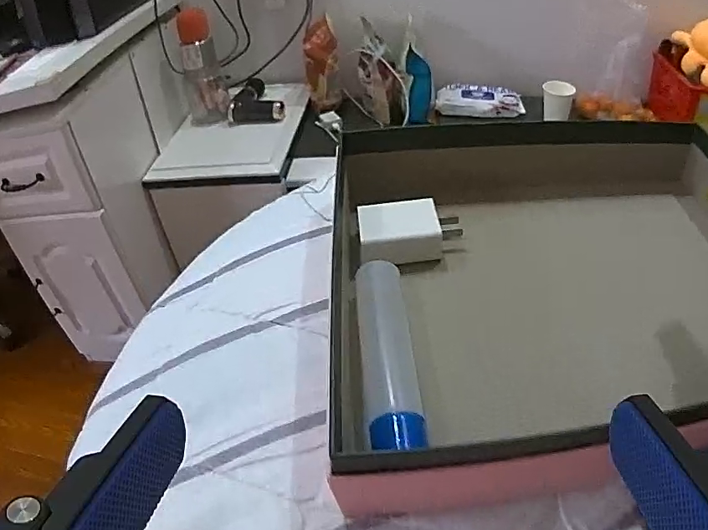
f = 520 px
> width check, the white charger vs 20 millimetres: is it wider
(yes/no)
Yes.
> Straight-line distance, the worktop seen at (238, 303) to the pink box seen at (573, 466), in mm?
211 millimetres.
> Depth to the blue-capped tube, please. (Unit: mm)
248 millimetres.
